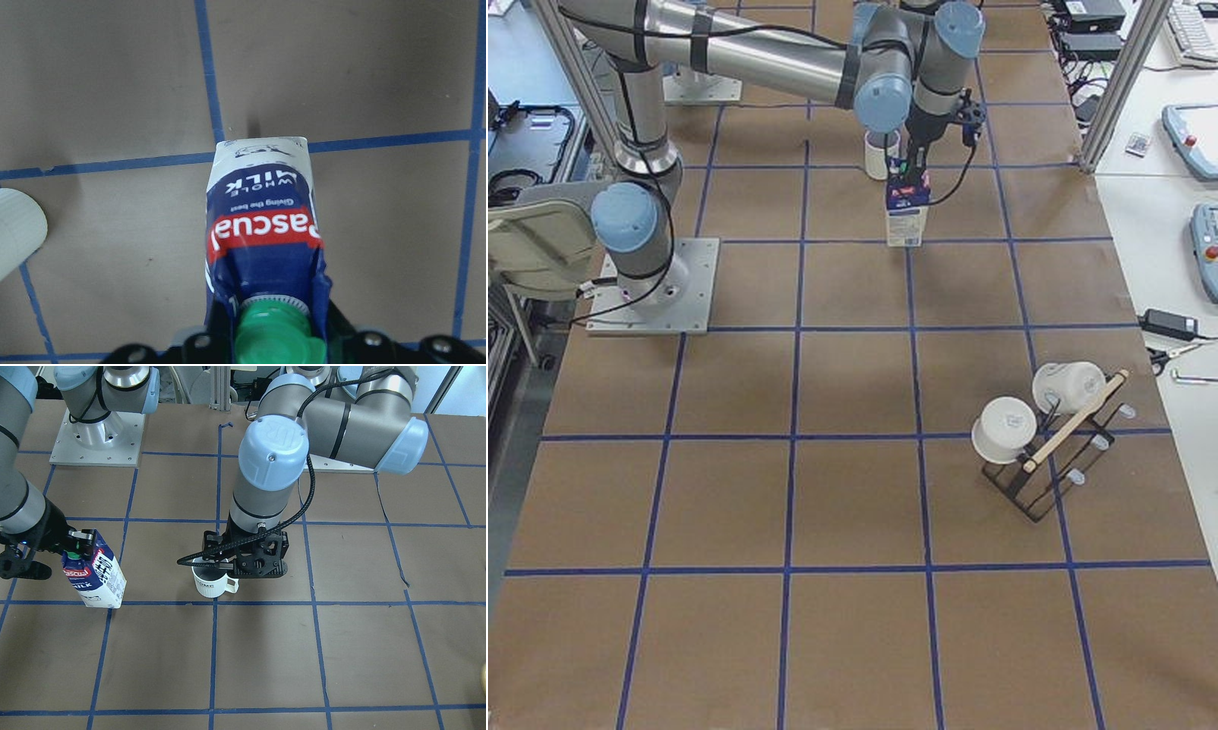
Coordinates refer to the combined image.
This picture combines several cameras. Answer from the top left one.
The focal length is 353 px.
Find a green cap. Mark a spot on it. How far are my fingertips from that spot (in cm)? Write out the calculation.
Where the fingertips would meet: pixel (270, 308), depth ≈ 16.0 cm
Green cap: pixel (274, 334), depth ≈ 12.3 cm
Ahead = object depth - fingertip depth = 12.3 - 16.0 = -3.7 cm
Right of the fingertips ≈ -0.1 cm
Down from the fingertips ≈ -0.4 cm
Straight-line distance = √(ahead² + right² + down²) = √((-3.7)² + (-0.1)² + (-0.4)²) = 3.7 cm
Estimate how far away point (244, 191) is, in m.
0.161
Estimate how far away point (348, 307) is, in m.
0.390
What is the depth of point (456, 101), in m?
0.316
